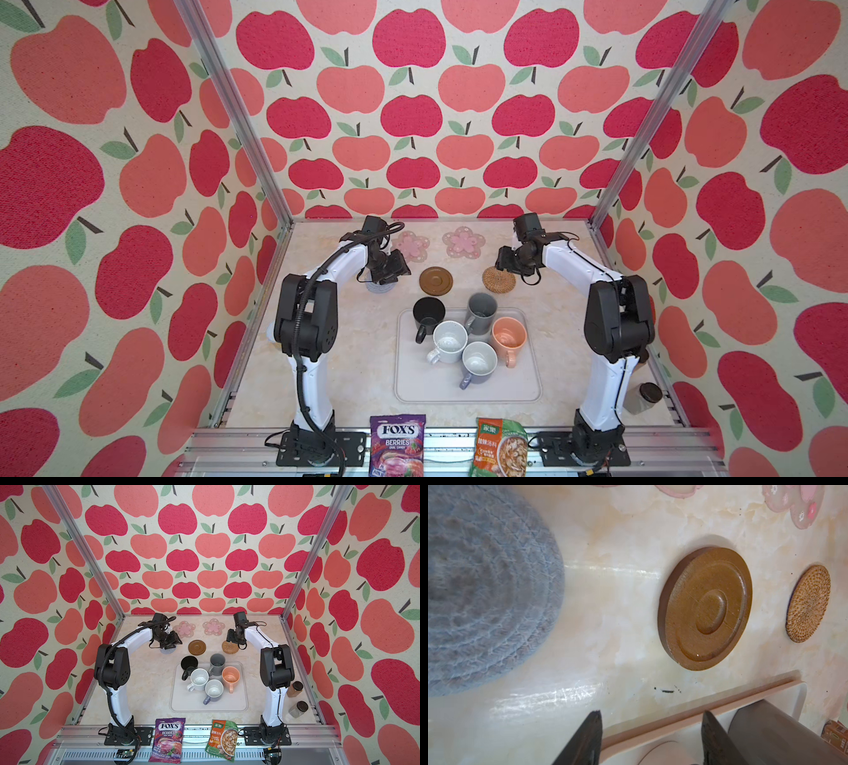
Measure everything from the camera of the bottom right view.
### I need the offset from my fingertips to the grey coaster located at (444, 572) along my own left/right, up/down and forward/back axes.
left 9.6 cm, then up 5.4 cm, then forward 3.4 cm

